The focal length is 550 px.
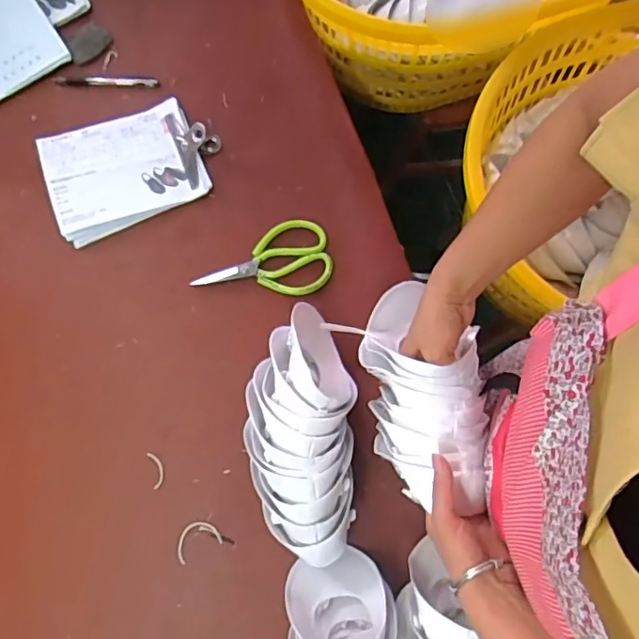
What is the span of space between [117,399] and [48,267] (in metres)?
0.213

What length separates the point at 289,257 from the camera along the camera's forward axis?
0.755 m

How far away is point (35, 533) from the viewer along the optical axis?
724 mm

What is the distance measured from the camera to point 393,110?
986 millimetres

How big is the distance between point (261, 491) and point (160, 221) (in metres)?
0.399

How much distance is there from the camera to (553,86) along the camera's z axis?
0.841m

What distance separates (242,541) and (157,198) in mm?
478

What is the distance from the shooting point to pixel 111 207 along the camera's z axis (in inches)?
30.27

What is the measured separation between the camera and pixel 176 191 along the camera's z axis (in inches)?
30.56

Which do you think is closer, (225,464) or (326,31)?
(225,464)

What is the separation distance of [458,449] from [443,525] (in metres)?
0.076

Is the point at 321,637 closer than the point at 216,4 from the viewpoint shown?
Yes

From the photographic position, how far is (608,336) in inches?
11.24

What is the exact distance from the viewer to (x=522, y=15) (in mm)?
738

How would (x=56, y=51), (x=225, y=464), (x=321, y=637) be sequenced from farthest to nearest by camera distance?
(x=56, y=51), (x=225, y=464), (x=321, y=637)

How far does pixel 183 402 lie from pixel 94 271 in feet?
0.741

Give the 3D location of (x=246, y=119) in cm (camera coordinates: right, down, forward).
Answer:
(-10.5, -28.7, 79.4)

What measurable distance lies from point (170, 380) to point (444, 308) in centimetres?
38.2

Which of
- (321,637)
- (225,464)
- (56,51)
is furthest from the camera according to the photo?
(56,51)

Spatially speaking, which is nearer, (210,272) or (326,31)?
(210,272)

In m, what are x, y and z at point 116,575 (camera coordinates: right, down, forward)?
(-0.257, 0.325, 0.702)

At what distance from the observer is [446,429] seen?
0.560 m

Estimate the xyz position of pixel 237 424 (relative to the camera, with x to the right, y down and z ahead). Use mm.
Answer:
(-108, 138, 726)
